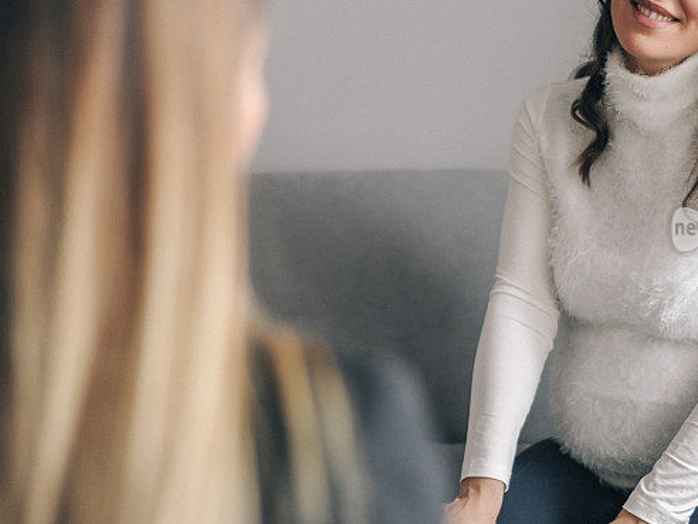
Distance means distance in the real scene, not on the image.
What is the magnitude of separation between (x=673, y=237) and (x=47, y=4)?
103 centimetres

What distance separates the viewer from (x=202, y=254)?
18.3 inches

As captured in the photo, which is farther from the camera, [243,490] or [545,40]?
[545,40]

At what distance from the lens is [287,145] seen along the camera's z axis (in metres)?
2.07

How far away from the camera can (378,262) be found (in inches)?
70.3

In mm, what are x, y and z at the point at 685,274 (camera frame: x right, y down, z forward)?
(451, 17, 1274)

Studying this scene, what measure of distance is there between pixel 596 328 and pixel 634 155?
0.83ft

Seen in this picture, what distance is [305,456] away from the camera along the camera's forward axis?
49cm

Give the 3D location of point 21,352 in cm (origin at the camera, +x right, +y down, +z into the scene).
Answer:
(-15, 4, 47)

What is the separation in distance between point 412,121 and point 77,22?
1.62 meters

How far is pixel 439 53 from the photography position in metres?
2.01

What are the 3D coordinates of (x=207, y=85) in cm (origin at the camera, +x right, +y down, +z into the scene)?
(-7, -8, 46)

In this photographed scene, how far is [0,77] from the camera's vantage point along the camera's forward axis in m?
0.46

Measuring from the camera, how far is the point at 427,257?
70.4 inches

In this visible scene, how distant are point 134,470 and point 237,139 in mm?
165

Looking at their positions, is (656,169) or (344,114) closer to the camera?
(656,169)

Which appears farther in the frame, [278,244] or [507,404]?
[278,244]

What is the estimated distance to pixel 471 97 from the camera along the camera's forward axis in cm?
202

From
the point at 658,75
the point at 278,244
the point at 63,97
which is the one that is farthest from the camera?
the point at 278,244

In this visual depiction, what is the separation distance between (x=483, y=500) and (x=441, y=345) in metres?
0.51

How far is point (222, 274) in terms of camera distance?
47cm

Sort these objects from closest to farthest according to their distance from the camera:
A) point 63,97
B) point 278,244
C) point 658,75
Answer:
point 63,97 → point 658,75 → point 278,244

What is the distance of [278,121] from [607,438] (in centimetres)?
104
